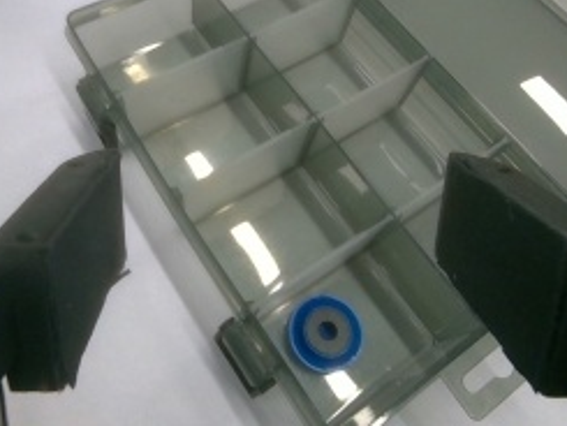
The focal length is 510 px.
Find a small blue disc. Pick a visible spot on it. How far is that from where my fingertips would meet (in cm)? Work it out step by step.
Where the fingertips would meet: at (274, 177), depth ≈ 11.2 cm
Small blue disc: at (322, 325), depth ≈ 19.8 cm
Ahead = object depth − fingertip depth = 19.8 − 11.2 = 8.6 cm
Right of the fingertips ≈ 2.6 cm
Down from the fingertips ≈ 6.3 cm
Total distance = √(ahead² + right² + down²) = √(8.6² + 2.6² + 6.3²) = 11.0 cm
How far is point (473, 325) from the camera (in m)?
0.173
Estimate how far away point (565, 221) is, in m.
0.072
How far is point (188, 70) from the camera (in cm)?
21.1
